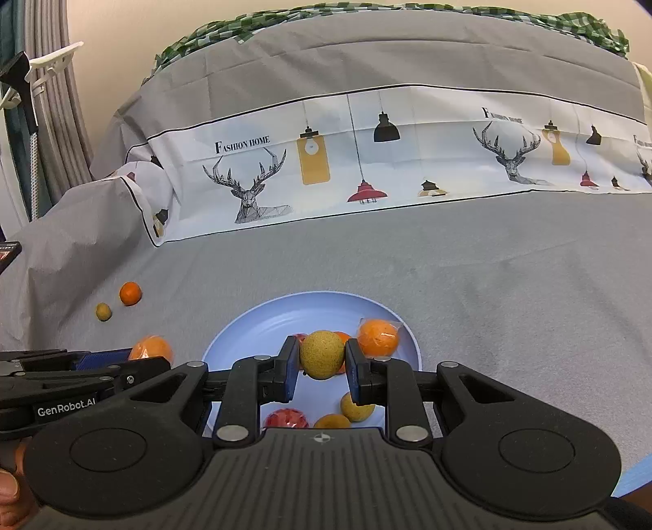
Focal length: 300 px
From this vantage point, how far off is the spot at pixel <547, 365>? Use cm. 21.8 cm
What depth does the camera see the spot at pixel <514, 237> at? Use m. 0.409 m
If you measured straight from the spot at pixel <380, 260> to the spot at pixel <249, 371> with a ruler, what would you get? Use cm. 34.7 cm
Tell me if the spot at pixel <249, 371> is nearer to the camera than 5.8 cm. No
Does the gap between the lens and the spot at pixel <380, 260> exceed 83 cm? No
